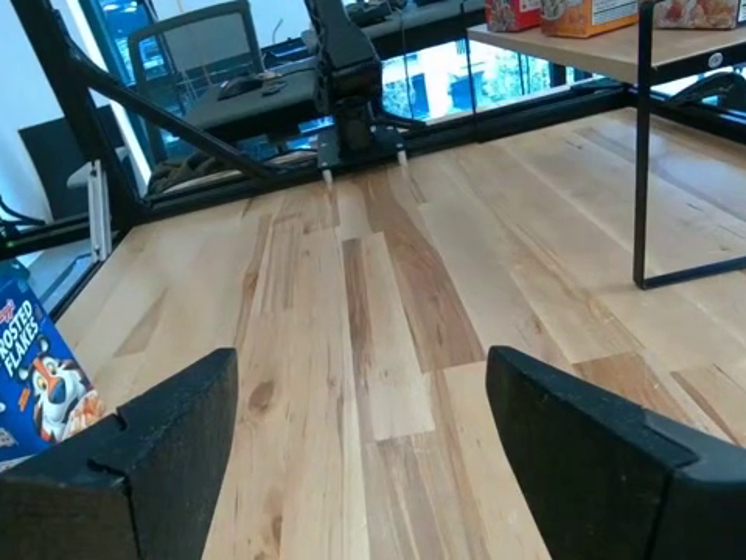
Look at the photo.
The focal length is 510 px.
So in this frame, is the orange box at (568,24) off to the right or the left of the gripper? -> right
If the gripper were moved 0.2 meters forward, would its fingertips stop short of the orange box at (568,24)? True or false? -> true
